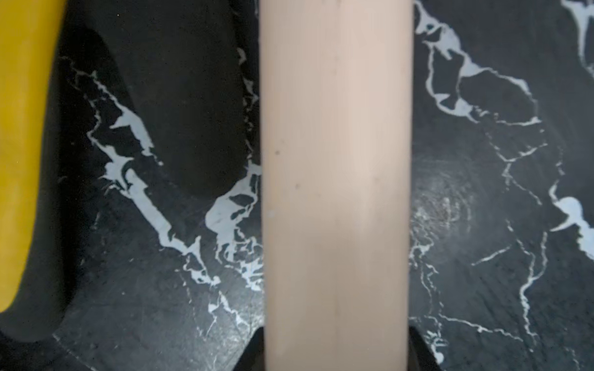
[request] Please determine whether the surface at [465, 116] is closer to the camera than the surface at [558, 358].
a. No
b. Yes
[reply] b. Yes
[request] Can you see whether the surface at [579, 198] or the surface at [71, 202] is farther from the camera?
a. the surface at [579, 198]
b. the surface at [71, 202]
[reply] b. the surface at [71, 202]
[request] What's the distance to the surface at [229, 343] from the camera position?
a. 58 cm
b. 14 cm
c. 119 cm
d. 29 cm
[reply] b. 14 cm
[request] What is the distance between the camera and the surface at [523, 284]?
a. 7 cm
b. 12 cm
c. 4 cm
[reply] b. 12 cm
[request] How far off is the surface at [154, 206] from whoever took this picture?
a. 6 cm
b. 13 cm
[reply] b. 13 cm
[request] Taking depth into account, what's the distance between the surface at [558, 358] and the surface at [154, 206]?
a. 17 cm
b. 26 cm
c. 39 cm
[reply] a. 17 cm
[request] Say how far the surface at [579, 198] is from the surface at [465, 116].
a. 5 cm
b. 4 cm
[reply] a. 5 cm
